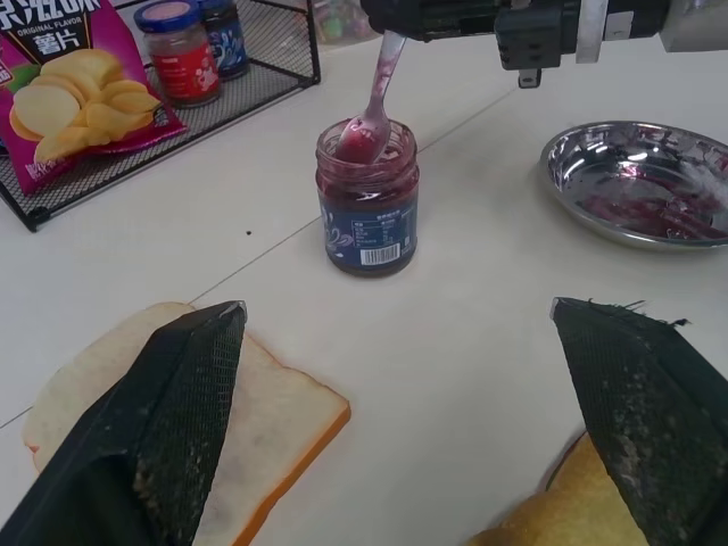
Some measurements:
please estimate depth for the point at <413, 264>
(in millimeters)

~286 millimeters

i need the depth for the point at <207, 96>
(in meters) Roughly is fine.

~0.44 meters

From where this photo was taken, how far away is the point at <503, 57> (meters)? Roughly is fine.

~0.21 meters

